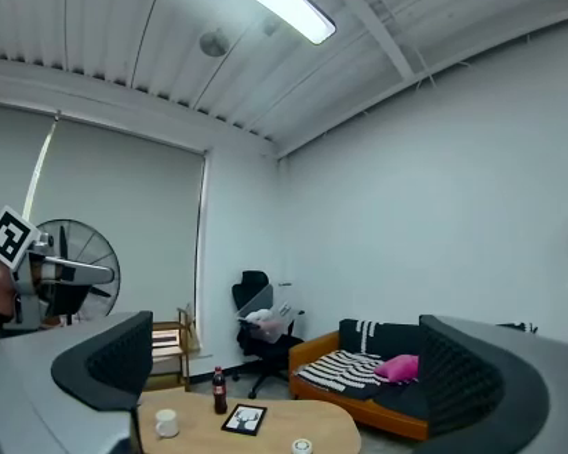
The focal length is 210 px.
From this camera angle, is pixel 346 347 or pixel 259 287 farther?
pixel 259 287

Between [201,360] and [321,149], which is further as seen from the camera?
[321,149]

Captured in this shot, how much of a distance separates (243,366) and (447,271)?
7.201ft

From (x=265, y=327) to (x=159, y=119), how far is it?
92.40 inches

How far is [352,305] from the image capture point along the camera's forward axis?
1.936m

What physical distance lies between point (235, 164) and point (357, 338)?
232.6cm

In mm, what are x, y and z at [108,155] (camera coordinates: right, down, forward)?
(-1811, -721, 1693)

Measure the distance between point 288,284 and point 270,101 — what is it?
2052mm

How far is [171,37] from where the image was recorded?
3.970 feet

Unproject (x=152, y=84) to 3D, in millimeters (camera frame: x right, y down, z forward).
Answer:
(-1351, -1448, 1658)

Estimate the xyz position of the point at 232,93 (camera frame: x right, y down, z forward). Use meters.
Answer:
(-0.541, -1.406, 1.924)

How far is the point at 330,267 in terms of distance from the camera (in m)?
2.196

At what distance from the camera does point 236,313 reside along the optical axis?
2.168 m

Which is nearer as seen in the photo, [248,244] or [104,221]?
[104,221]

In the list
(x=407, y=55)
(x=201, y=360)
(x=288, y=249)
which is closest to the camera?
(x=407, y=55)

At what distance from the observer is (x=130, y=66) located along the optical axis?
4.530 feet

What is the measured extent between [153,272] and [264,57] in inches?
89.96

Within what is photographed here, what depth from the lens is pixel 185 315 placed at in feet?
5.477

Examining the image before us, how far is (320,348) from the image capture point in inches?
65.77

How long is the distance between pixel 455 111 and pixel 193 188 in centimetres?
275.4

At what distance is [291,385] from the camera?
1.474 m

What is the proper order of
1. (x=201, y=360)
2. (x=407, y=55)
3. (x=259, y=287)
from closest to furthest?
1. (x=407, y=55)
2. (x=201, y=360)
3. (x=259, y=287)

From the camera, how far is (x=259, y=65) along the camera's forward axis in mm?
1610
